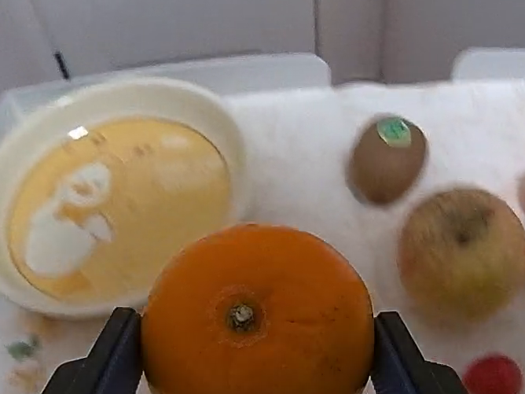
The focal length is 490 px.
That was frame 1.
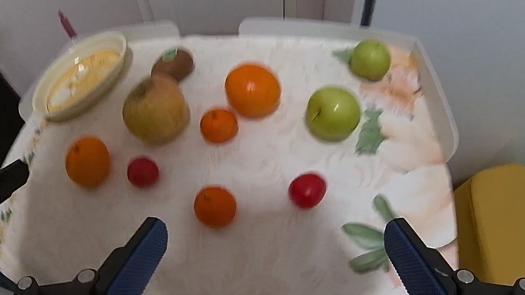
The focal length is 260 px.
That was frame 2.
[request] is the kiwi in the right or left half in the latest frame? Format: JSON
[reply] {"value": "left"}
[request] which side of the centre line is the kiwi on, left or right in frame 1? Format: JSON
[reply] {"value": "right"}
